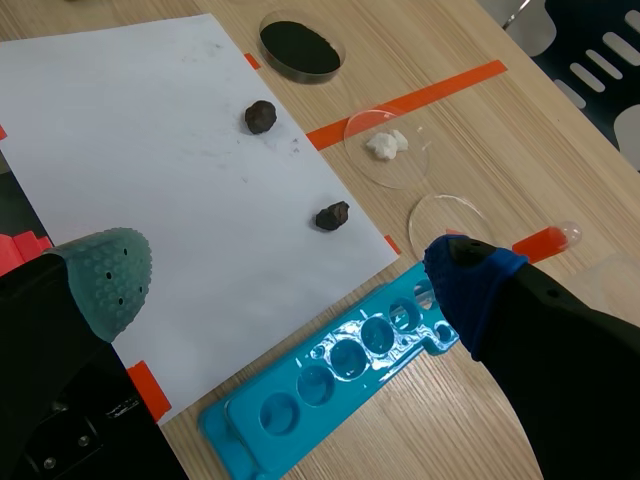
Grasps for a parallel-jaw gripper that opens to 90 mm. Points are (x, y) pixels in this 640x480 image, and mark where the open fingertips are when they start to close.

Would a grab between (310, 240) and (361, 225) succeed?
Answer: No

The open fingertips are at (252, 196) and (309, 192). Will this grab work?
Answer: No

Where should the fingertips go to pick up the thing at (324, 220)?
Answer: [[324, 199], [336, 242]]

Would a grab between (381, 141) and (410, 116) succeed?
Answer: No

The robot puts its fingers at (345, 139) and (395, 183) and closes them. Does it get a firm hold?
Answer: No

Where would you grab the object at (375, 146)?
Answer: [[361, 167], [410, 129]]

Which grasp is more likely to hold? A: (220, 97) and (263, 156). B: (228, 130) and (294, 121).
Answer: B

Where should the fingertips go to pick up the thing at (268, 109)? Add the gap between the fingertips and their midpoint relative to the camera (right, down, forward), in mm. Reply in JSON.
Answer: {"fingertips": [[233, 112], [286, 128]], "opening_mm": 47, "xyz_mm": [-57, -102, 338]}

